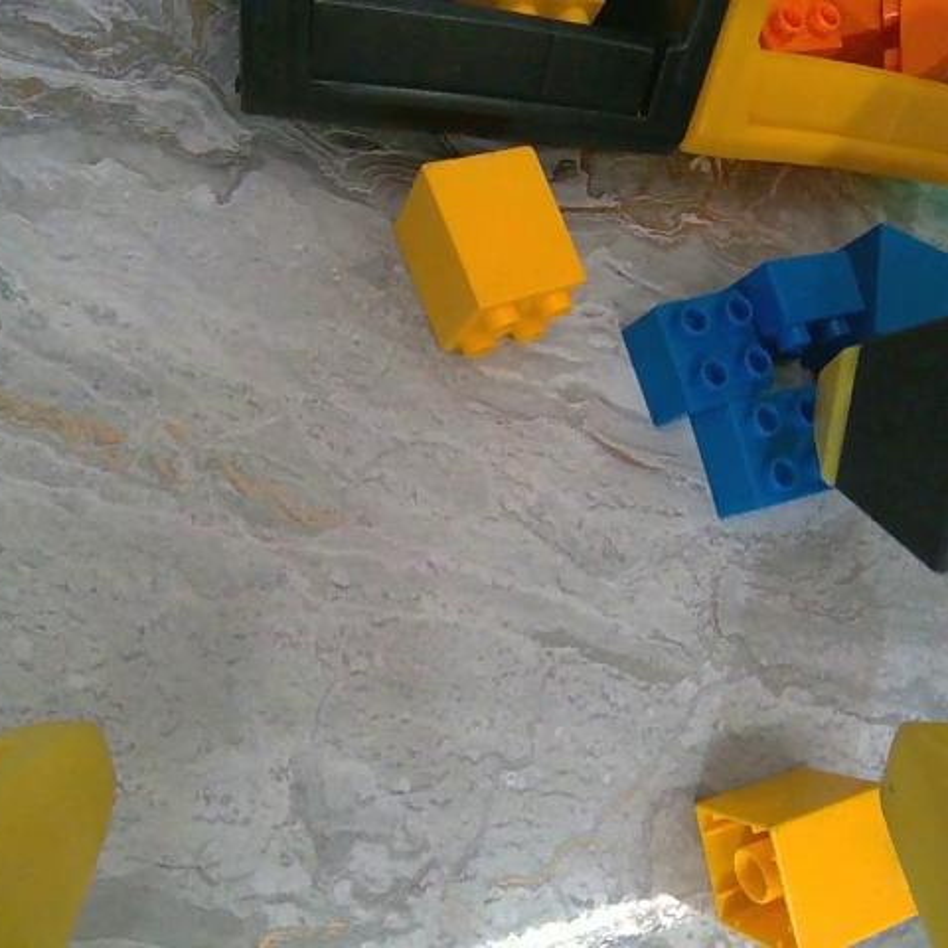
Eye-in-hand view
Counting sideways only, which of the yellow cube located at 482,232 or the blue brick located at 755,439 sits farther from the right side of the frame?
the yellow cube
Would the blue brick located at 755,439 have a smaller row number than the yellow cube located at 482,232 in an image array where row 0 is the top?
no
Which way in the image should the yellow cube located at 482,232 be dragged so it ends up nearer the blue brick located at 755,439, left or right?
right
